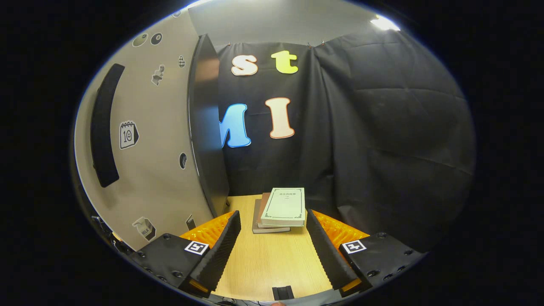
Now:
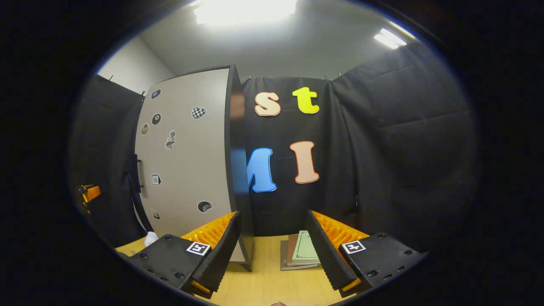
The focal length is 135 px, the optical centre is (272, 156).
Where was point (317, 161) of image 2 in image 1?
[292, 117]
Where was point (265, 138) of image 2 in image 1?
[241, 95]
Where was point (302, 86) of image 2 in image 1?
[282, 49]
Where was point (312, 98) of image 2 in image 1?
[291, 60]
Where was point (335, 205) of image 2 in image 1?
[310, 164]
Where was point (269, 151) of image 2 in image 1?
[244, 107]
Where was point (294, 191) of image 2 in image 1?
[268, 146]
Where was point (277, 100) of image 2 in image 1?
[255, 62]
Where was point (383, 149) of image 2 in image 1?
[361, 110]
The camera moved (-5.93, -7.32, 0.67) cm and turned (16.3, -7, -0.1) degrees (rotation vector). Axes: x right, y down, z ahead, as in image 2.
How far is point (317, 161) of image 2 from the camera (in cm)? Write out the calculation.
In image 1: (292, 117)
Lens distortion: too large to triangulate
Estimated depth ≈ 84.9 cm
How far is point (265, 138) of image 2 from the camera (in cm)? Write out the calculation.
In image 1: (241, 95)
Lens distortion: too large to triangulate
Estimated depth ≈ 87.7 cm
